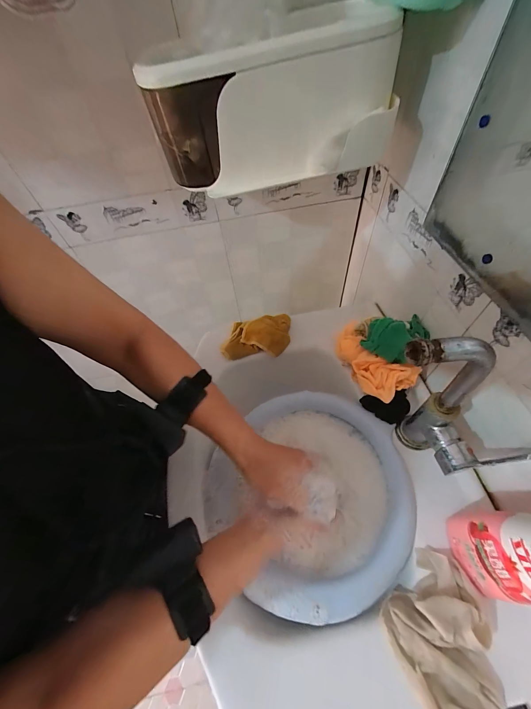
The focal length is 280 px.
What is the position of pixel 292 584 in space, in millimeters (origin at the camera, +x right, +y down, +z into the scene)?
(35, 298, 365)

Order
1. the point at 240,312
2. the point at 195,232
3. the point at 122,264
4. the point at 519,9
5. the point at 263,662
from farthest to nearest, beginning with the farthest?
the point at 240,312, the point at 122,264, the point at 195,232, the point at 263,662, the point at 519,9

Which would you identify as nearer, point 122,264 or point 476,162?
point 476,162

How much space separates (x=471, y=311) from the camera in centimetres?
37.7

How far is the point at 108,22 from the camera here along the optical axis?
332mm

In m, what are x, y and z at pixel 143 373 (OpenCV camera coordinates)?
(-0.152, 0.023, 0.350)

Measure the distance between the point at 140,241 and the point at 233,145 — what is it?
1.099 feet

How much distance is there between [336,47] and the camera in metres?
0.291

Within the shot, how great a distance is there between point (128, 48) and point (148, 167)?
13.7 centimetres

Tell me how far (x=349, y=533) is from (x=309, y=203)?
0.589 m

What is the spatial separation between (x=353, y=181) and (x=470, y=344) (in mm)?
434

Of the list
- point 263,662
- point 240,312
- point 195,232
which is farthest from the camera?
point 240,312

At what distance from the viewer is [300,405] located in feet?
1.696

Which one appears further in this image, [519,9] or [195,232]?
[195,232]

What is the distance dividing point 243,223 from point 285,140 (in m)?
0.261

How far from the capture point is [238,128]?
1.079ft

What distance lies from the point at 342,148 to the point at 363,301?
0.350 metres

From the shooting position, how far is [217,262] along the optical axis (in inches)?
25.01

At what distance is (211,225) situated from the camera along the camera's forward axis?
0.569 m

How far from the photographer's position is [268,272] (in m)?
0.711

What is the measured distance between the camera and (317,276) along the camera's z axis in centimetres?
73.0

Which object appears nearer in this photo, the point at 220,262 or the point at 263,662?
the point at 263,662

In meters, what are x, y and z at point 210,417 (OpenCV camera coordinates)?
(-0.070, 0.080, 0.355)
